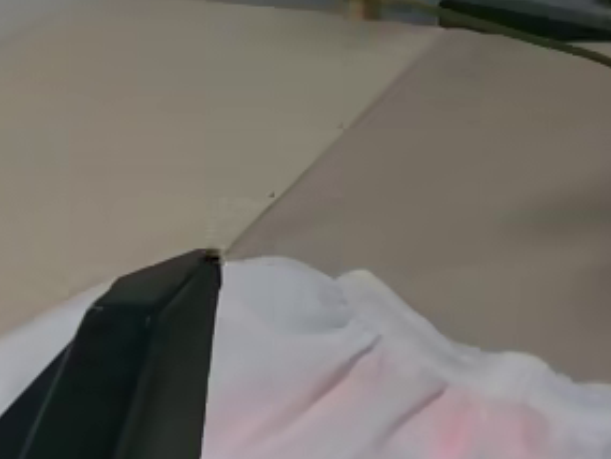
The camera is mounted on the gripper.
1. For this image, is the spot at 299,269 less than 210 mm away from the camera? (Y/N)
N
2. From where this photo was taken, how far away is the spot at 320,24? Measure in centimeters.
Estimated at 81.2 cm.
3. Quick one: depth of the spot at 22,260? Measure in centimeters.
Somewhere near 49.3 cm.
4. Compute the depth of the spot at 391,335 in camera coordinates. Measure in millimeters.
Estimated at 381 mm.
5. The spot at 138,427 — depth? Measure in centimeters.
I'd estimate 6.8 cm.
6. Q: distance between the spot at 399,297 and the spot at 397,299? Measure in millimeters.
About 41 mm, straight-line.
